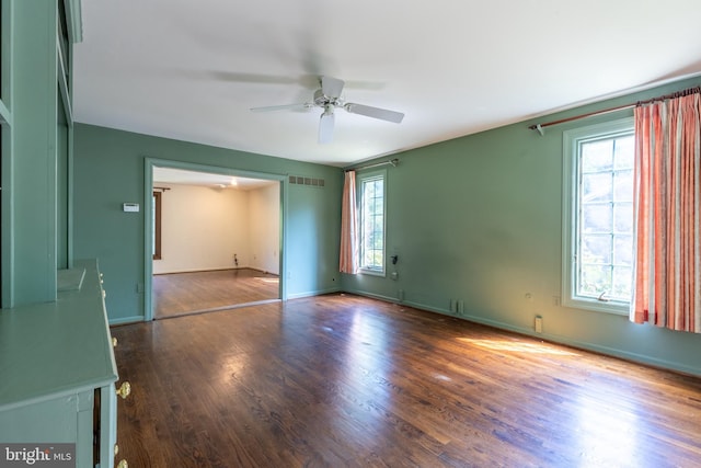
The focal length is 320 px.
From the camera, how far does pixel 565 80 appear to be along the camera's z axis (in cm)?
279

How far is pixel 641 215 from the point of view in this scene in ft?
9.46

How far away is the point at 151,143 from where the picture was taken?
4371 mm

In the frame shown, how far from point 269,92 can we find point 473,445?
10.3 feet

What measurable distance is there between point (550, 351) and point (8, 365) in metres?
3.94

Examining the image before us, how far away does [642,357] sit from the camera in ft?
9.79

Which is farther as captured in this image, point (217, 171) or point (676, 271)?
point (217, 171)

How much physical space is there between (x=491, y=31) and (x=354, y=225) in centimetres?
416

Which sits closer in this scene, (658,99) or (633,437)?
(633,437)

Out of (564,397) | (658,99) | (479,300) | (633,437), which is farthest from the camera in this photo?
(479,300)

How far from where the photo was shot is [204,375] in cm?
272

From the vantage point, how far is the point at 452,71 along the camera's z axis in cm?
262

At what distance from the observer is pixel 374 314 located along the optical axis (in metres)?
4.75

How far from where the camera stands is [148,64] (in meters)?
2.49

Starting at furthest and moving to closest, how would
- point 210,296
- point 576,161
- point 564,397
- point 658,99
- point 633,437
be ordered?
point 210,296 → point 576,161 → point 658,99 → point 564,397 → point 633,437

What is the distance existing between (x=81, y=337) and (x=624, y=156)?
423 centimetres

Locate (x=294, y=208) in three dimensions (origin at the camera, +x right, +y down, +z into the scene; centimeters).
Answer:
(-101, -45, 577)

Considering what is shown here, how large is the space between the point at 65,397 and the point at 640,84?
4.15 m

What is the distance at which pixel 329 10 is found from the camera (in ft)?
6.29

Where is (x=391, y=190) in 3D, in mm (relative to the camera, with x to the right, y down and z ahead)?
(703, -750, 5492)

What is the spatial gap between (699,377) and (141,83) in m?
5.37

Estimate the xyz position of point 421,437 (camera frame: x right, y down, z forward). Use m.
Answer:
(0.42, 1.22, 1.92)

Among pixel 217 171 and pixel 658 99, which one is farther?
pixel 217 171
